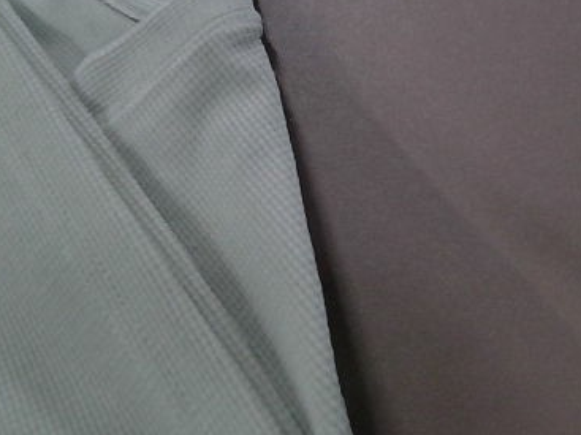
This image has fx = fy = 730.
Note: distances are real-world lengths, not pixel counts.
Euclidean point column 463, row 86–point column 477, row 282: 5 cm.
direct distance point column 513, row 344–point column 464, row 389: 2 cm.
estimated depth of point column 258, row 402: 19 cm.
distance from camera to point column 464, row 389: 19 cm.
point column 513, row 344 camera distance: 19 cm.
Euclidean point column 258, row 402–point column 420, row 410: 4 cm.
